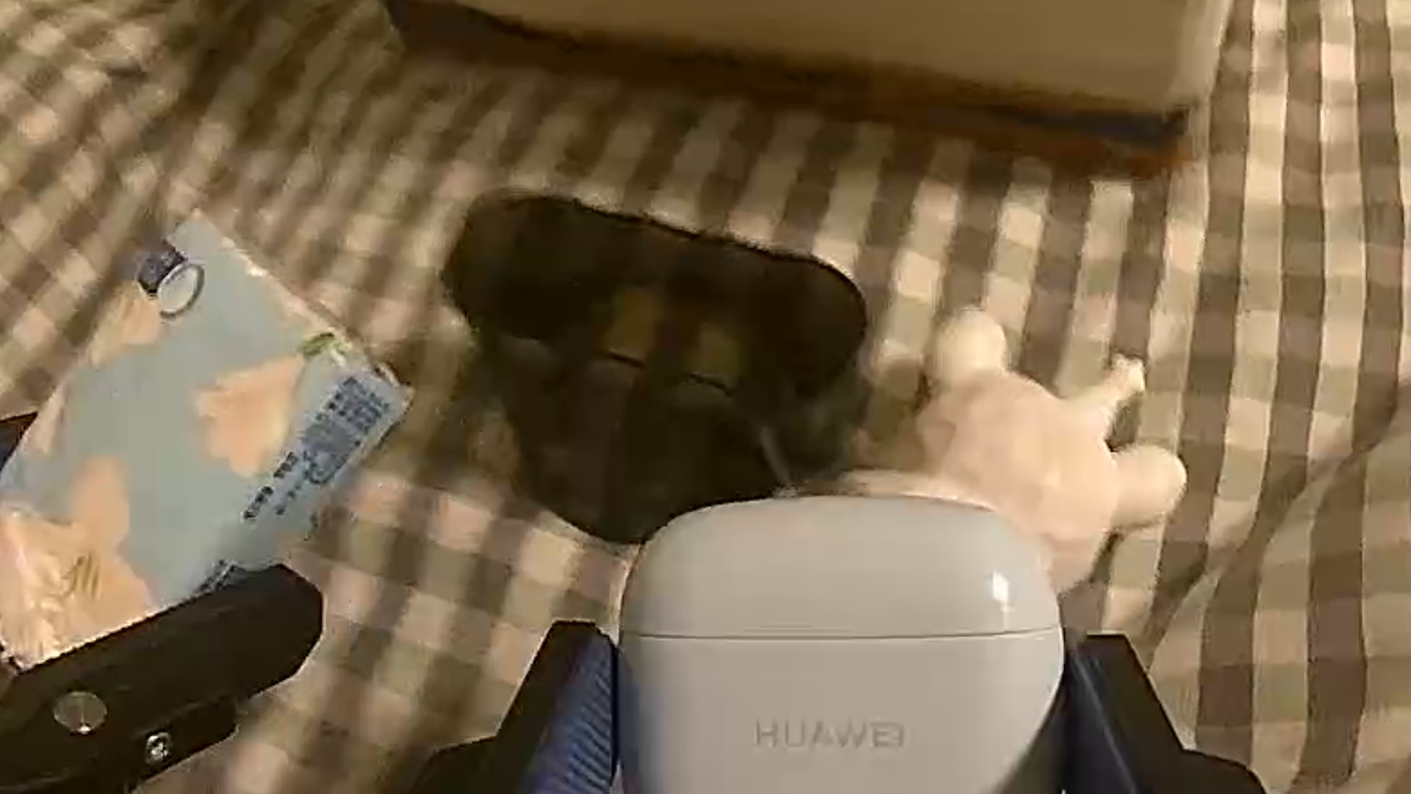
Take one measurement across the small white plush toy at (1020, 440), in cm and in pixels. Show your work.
Physical size ≈ 5.2 cm
Endpoints: (926, 396), (1173, 512)
Apparent size = √((1173 − 926)² + (512 − 396)²) = 273 px
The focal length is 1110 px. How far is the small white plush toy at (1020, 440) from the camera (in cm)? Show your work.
Distance = focal length × physical size / apparent size = 1110 × 5.2 / 273 = 21.1 cm
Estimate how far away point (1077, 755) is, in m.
0.104
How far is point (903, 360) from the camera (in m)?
0.220
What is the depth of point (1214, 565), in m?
0.200
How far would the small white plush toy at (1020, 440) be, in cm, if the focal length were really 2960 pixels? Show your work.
Distance = focal length × physical size / apparent size = 2960 × 5.2 / 273 = 56.4 cm
